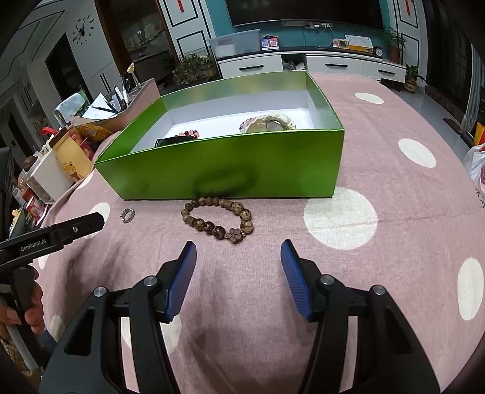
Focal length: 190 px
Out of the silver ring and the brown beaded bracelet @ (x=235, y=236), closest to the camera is the brown beaded bracelet.
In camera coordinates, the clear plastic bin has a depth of 129.0 cm.
